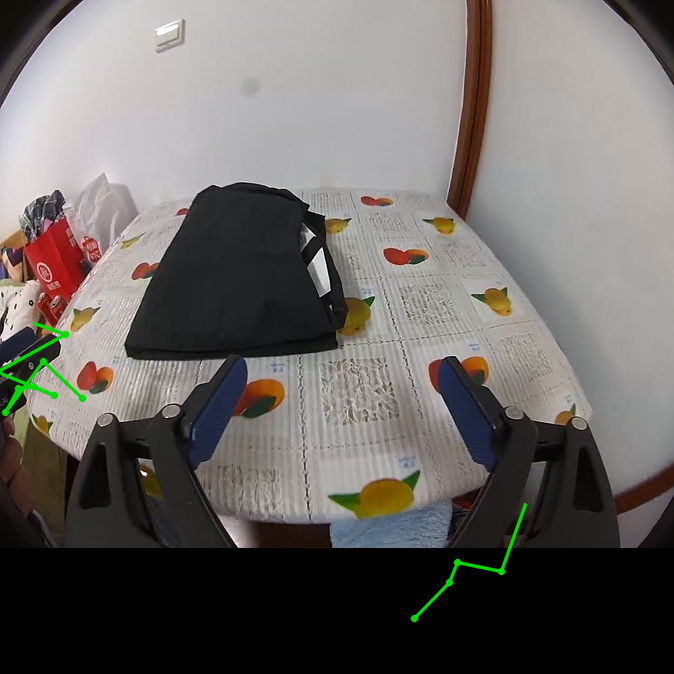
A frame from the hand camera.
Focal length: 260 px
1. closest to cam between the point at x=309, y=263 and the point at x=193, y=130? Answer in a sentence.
Checking the point at x=309, y=263 against the point at x=193, y=130, the one with less depth is the point at x=309, y=263.
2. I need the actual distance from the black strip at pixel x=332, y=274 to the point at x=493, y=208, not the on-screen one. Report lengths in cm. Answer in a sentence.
As the crow flies, the black strip at pixel x=332, y=274 to the point at x=493, y=208 is 48.9 centimeters.
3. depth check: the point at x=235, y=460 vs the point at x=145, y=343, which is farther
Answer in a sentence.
In this photo, of the point at x=235, y=460 and the point at x=145, y=343, the more distant one is the point at x=145, y=343.
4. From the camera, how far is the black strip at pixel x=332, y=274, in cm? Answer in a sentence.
In camera coordinates, the black strip at pixel x=332, y=274 has a depth of 33.1 centimeters.
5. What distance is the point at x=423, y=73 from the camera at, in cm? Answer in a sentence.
The camera is separated from the point at x=423, y=73 by 47.9 centimeters.
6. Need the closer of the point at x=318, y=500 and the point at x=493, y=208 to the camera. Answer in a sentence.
From the camera's viewpoint, the closer of the point at x=318, y=500 and the point at x=493, y=208 is the point at x=318, y=500.
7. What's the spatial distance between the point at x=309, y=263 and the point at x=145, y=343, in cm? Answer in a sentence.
The point at x=309, y=263 and the point at x=145, y=343 sit about 23.8 centimeters from each other.
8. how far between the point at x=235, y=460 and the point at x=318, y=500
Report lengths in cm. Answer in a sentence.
The direct distance between the point at x=235, y=460 and the point at x=318, y=500 works out to 8.7 centimeters.
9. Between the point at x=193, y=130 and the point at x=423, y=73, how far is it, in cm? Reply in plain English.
Straight-line distance, the point at x=423, y=73 to the point at x=193, y=130: 61.7 centimeters.
